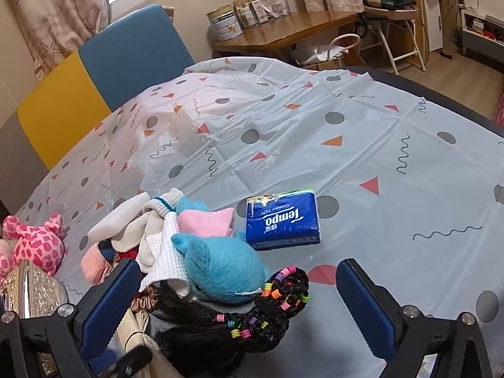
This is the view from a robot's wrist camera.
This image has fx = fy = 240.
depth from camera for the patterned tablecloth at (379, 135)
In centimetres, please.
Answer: approx. 28.1 centimetres
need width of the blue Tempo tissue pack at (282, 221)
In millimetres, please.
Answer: approx. 72 millimetres
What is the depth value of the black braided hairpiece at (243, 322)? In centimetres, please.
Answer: approx. 16.5 centimetres
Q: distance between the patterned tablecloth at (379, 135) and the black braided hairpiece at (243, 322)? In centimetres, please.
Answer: approx. 28.5 centimetres
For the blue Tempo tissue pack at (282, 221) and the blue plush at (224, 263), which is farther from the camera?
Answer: the blue Tempo tissue pack
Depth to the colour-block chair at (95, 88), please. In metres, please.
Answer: approx. 0.729 metres
